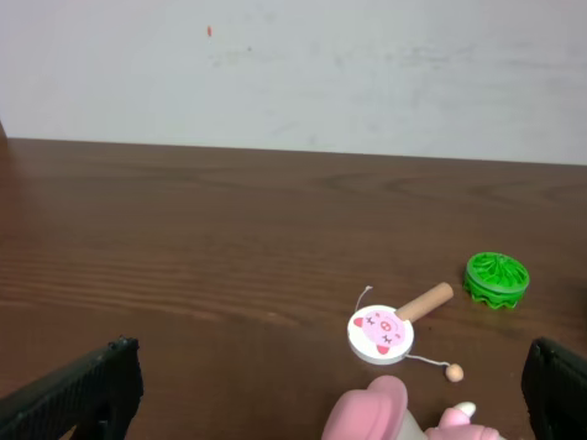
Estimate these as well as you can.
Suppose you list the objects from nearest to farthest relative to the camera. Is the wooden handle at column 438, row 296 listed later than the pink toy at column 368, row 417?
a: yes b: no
a
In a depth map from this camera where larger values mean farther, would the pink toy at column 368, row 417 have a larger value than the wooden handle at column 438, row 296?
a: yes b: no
b
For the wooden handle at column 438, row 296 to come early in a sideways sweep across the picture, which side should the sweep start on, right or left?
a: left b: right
b
